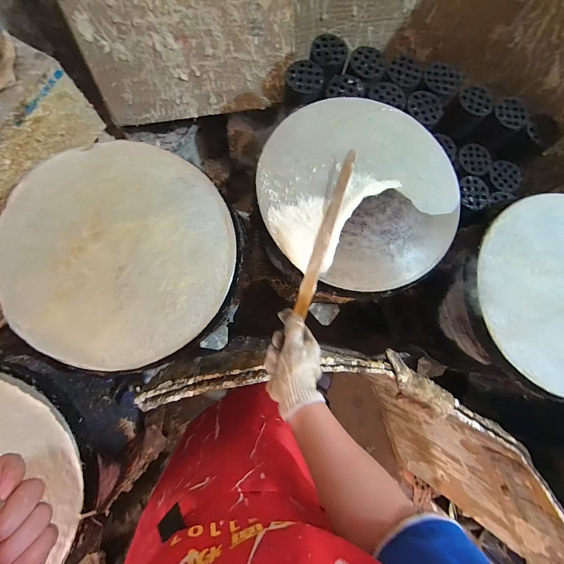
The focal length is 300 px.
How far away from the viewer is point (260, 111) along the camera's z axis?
1.055 m

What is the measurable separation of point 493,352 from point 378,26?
1.181m

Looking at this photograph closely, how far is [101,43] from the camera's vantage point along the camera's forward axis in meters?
0.840

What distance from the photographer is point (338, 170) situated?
54.8 centimetres

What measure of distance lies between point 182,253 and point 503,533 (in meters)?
1.122

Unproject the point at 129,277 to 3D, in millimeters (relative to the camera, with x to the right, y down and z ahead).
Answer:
(-252, -8, 488)

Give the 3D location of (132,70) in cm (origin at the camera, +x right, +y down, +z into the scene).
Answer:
(-45.3, -63.8, 89.4)

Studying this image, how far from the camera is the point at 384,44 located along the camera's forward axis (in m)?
1.140

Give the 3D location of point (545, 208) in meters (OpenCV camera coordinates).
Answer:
(0.510, -0.142, 0.573)

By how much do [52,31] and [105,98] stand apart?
559mm

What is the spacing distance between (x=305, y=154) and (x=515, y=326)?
0.497 meters

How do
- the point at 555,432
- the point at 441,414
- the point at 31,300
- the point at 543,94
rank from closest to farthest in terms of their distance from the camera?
the point at 31,300
the point at 441,414
the point at 555,432
the point at 543,94

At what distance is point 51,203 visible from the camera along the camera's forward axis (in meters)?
0.487

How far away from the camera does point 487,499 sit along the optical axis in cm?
82.5

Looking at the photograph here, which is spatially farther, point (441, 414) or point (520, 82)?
point (520, 82)

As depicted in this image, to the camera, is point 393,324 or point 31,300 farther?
point 393,324

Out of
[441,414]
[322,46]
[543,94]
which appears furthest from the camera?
[543,94]

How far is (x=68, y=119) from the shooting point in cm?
64.6

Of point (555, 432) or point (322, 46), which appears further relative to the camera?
point (322, 46)

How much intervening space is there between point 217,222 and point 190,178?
0.099 metres

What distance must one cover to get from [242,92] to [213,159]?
0.400 metres

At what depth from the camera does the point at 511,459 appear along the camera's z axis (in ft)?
2.079

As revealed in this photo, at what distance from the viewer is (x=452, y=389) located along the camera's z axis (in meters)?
1.011
